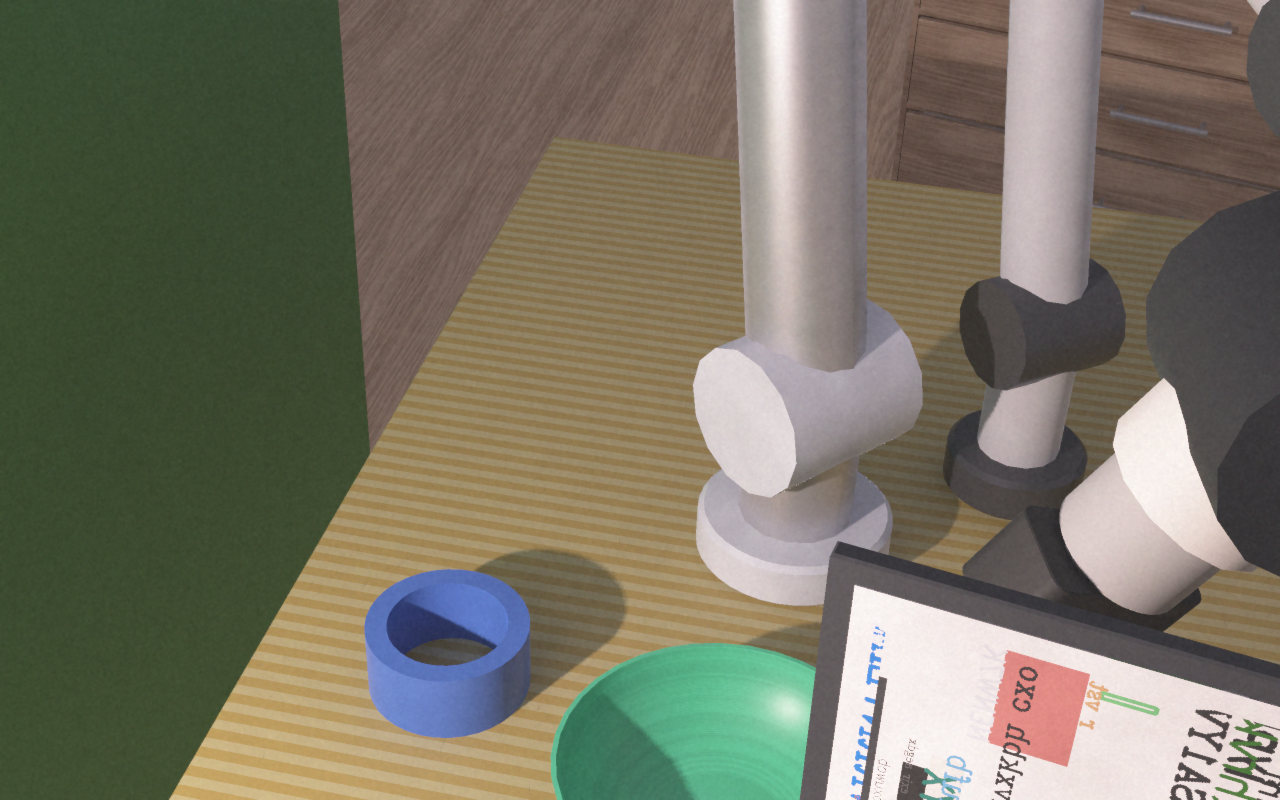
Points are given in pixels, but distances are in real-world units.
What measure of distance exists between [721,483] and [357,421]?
2.751 ft

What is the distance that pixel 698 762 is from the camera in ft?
3.504

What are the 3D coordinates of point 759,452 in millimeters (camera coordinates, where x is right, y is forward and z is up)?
(77, 1139, -34)

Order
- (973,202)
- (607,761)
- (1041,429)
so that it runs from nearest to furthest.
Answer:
(607,761) → (1041,429) → (973,202)

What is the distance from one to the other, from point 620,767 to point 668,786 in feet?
0.103

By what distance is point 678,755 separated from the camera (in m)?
1.069

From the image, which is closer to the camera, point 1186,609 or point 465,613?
point 1186,609

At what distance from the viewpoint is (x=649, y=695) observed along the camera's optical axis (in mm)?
1073

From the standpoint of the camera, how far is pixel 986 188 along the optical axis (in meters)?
2.751

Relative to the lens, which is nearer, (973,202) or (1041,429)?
(1041,429)

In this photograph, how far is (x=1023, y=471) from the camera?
126.9 cm

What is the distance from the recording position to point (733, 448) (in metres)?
1.162

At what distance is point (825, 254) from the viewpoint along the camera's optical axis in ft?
3.550

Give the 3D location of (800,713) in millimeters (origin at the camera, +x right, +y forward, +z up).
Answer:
(98, 1069, -191)

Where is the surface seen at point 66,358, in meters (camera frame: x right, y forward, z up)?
(-0.424, 1.300, 0.031)

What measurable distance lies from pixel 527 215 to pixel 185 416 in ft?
1.173

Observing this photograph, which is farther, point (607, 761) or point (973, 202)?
point (973, 202)

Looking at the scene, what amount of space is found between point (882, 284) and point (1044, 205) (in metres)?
0.379

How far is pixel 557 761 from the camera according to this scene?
3.279 feet

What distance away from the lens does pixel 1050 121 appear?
1144 millimetres

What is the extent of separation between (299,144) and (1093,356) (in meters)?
0.825

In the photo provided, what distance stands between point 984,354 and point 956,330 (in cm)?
25.4

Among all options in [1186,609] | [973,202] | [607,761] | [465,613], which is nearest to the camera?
[1186,609]
